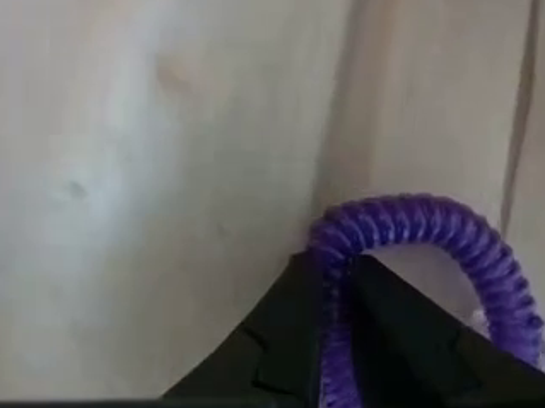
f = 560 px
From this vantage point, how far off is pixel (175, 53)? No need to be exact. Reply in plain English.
From where the picture was taken, pixel (175, 53) is about 112 millimeters away.

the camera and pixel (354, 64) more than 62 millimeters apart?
Yes

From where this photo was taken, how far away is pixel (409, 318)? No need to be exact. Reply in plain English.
Pixel (409, 318) is at a depth of 78 millimeters.

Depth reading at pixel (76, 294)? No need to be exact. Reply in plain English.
Along the camera's viewing axis, pixel (76, 294) is 105 millimeters out.

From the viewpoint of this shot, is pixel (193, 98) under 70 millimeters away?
No

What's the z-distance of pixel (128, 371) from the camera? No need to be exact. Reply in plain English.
From where the picture was taken, pixel (128, 371) is about 106 millimeters away.

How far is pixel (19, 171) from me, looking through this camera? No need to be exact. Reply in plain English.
Looking through the camera, pixel (19, 171) is about 105 millimeters away.

